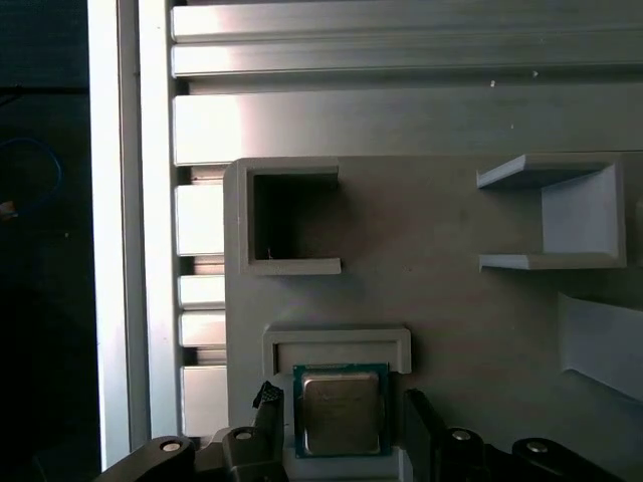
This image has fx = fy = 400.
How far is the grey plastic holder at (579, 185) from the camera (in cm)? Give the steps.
Real size ~ 3.8 cm
Edge pixels: (549, 153), (552, 268)
Size in the image = sqrt((552 - 549)**2 + (268 - 153)**2) = 115 px
Depth = focal length * real size / size in the image = 400 * 3.8 / 115 = 13.2 cm
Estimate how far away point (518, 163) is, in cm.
13.3
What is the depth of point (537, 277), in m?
0.168
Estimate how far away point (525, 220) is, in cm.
16.8
